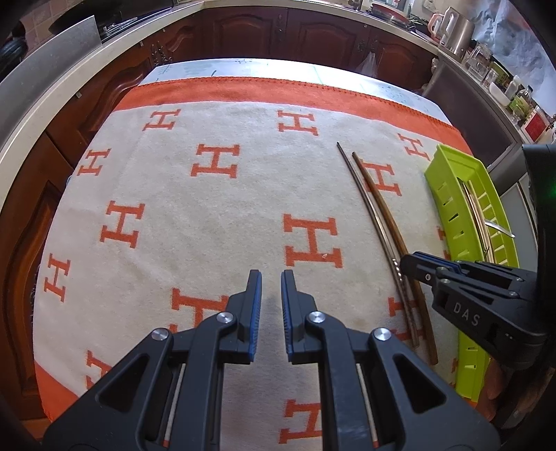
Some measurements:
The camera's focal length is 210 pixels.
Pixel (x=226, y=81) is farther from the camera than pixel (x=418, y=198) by 2.4 inches.
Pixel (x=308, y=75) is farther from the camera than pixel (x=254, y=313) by 8.7 inches.
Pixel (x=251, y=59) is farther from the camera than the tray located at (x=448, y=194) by 5.5 inches.
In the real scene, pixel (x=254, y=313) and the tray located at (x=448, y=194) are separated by 9.2 inches, point to point.
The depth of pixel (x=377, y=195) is 7.8 inches.
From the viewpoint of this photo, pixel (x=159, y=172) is 7.4 inches away.
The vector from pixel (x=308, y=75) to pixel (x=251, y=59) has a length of 4.7 inches.
